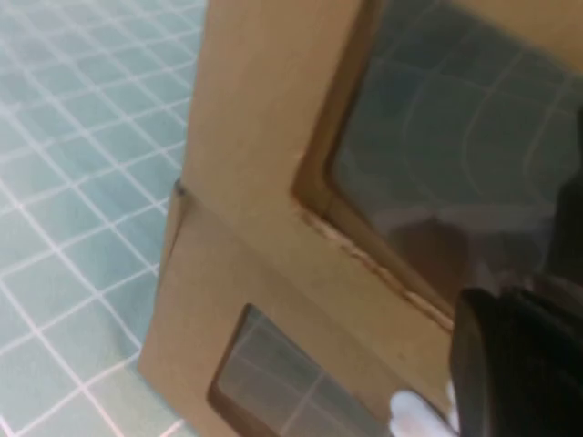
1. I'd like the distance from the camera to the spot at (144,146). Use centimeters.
44.3 centimeters
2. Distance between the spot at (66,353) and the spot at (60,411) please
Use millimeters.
34 millimeters
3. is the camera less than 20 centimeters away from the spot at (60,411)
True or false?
false
